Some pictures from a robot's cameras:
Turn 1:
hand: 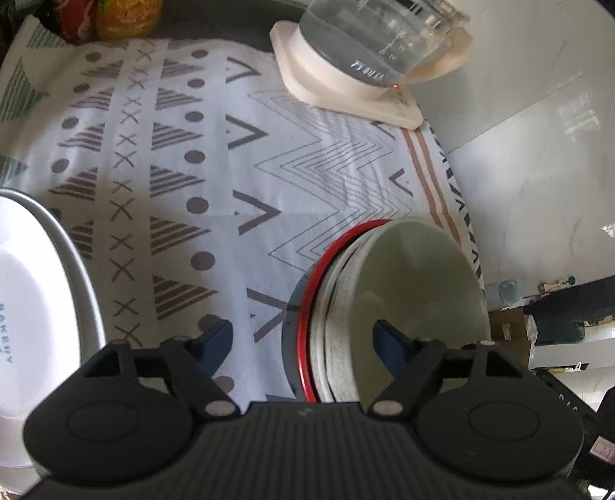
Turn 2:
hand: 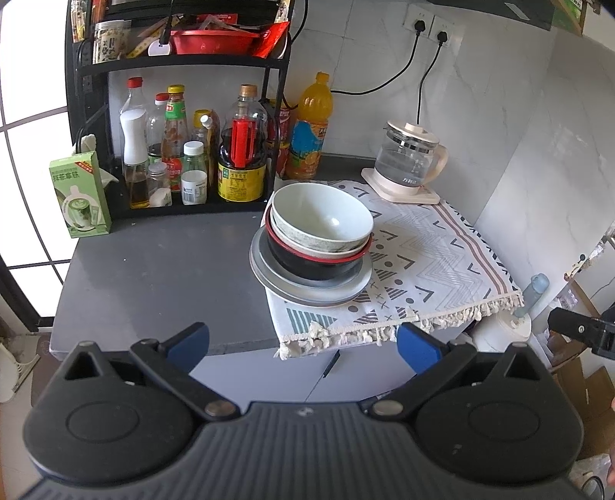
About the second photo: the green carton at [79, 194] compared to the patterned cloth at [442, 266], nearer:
green carton
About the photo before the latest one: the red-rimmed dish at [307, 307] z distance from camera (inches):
5.8
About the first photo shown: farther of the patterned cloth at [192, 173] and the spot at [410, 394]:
patterned cloth at [192, 173]
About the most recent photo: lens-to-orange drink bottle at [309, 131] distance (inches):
25.0
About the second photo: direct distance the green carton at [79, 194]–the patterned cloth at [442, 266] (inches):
29.7
